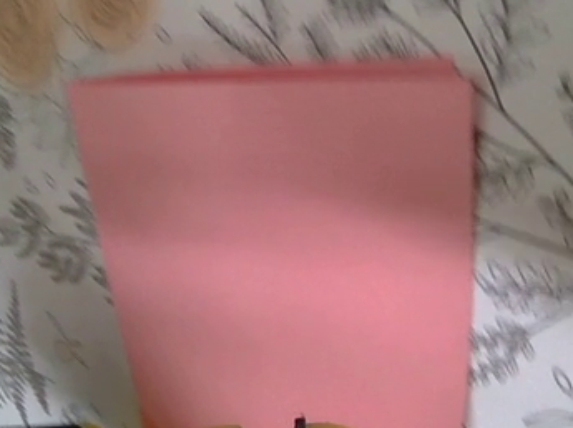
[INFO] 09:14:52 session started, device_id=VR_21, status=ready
Question: Estimate how far from the lens the spot at pixel <133, 389> is. I need it in cm. A rough figure will do.
Answer: 19

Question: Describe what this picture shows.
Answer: A flat pink item that looks like folded or stacked paper lies on a pale surface printed with grey leaves and branches.

Question: How far away does the spot at pixel <489, 209> sit from the point where this was shot? I need it in cm. A rough figure will do.
Answer: 11

Question: Find the depth of the spot at pixel <490, 335>. I need it in cm. A rough figure will do.
Answer: 12

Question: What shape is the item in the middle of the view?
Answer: Roughly rectangular

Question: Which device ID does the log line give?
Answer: The log line gives the device ID as VR_21.

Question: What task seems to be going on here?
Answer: The gripper seems to be moving in to handle the pink item lying on the patterned surface.

Question: For this image, determine the depth of the spot at <278, 256>. I need it in cm. A rough figure will do.
Answer: 14

